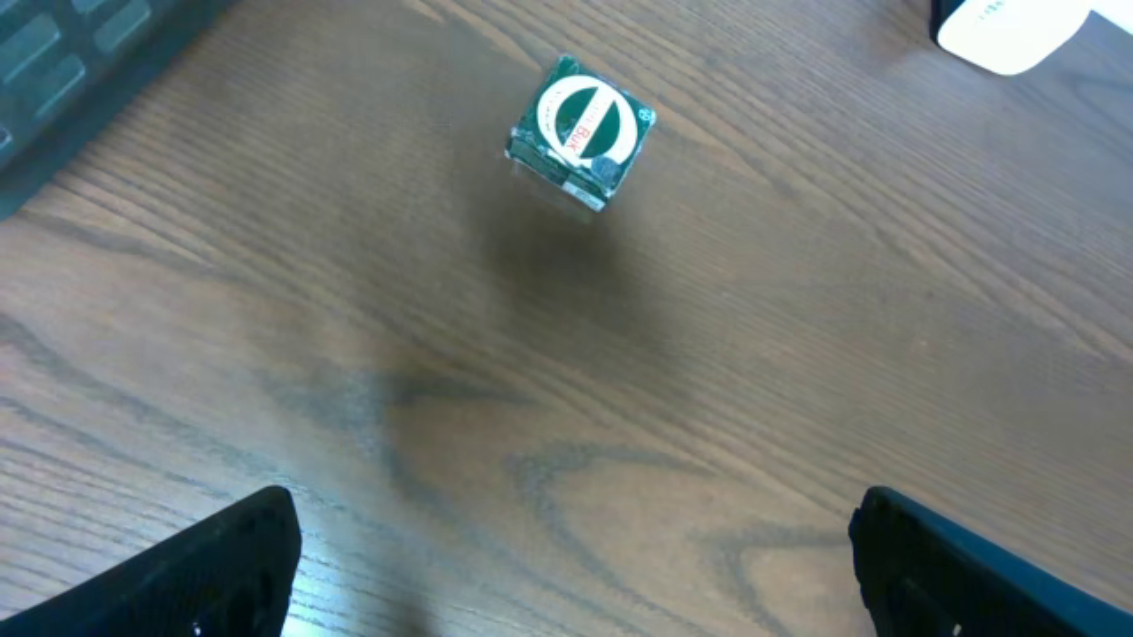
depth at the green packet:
300mm
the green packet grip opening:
62mm
